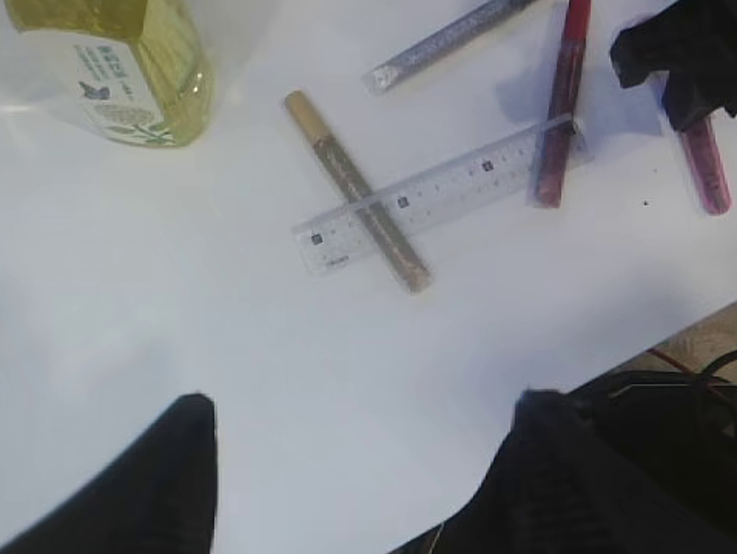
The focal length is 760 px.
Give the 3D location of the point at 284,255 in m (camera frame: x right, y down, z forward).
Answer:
(-0.045, -0.012, 0.408)

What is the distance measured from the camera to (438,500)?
15.22 inches

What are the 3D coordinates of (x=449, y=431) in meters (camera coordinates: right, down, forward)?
(0.041, 0.079, 0.393)

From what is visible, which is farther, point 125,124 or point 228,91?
point 228,91

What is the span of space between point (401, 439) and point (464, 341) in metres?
0.060

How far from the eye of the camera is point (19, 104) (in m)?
0.420

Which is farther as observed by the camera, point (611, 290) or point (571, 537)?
point (611, 290)

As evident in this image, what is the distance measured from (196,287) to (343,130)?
0.119 meters

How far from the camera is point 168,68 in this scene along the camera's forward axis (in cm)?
34.3

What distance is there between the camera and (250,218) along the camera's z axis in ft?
1.349

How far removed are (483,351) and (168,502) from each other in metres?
0.319

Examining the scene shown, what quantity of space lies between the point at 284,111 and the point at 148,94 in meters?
0.094

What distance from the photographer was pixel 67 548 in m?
0.077

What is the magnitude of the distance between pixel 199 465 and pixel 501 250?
0.320 meters

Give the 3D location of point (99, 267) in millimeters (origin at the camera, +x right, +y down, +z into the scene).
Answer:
(-144, -5, 404)

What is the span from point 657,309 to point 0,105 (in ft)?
1.233

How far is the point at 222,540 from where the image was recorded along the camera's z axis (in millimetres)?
381

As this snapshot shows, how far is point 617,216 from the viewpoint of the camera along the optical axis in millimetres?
416

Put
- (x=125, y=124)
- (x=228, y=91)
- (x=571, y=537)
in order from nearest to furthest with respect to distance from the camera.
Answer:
(x=571, y=537) < (x=125, y=124) < (x=228, y=91)

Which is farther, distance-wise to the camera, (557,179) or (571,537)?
(557,179)

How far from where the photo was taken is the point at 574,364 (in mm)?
401

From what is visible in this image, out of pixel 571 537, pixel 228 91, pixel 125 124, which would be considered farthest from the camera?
pixel 228 91

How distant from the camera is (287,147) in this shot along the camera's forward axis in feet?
1.376
